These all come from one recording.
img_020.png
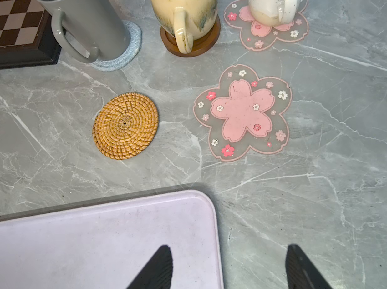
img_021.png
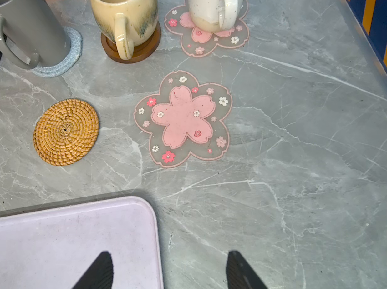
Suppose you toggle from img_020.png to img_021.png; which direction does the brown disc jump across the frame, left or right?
Left.
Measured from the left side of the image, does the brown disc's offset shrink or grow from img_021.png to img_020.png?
Grow.
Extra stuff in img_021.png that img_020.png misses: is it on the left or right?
Right.
